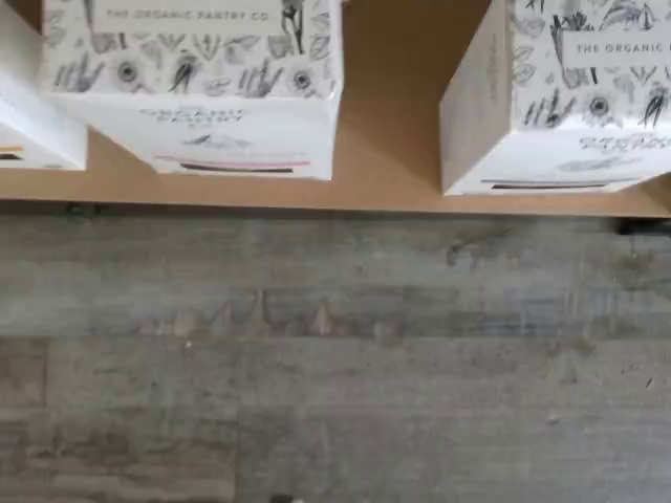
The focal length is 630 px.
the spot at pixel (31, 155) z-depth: 15.5 inches.
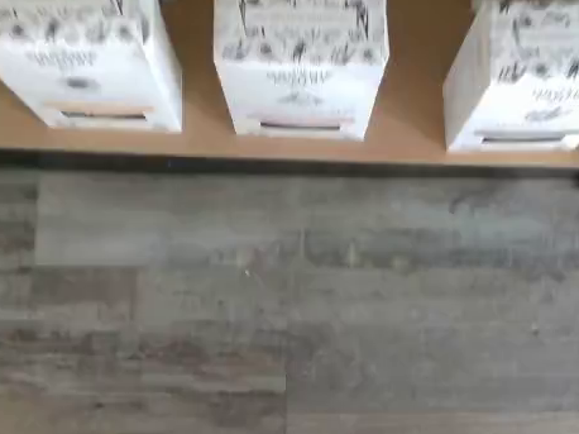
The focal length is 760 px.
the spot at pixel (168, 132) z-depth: 28.2 inches.
